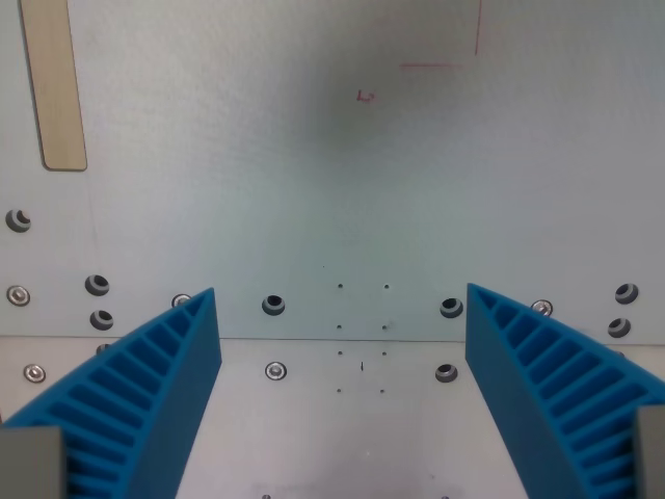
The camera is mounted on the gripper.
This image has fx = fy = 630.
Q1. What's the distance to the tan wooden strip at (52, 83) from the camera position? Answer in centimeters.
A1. Around 43 cm.

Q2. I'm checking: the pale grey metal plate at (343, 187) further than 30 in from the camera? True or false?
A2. false

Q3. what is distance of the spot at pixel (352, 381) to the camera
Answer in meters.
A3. About 0.54 m from the camera.

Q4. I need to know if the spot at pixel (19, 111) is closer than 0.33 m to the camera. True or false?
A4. false

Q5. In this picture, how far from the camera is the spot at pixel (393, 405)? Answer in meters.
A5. Roughly 0.55 m from the viewpoint.

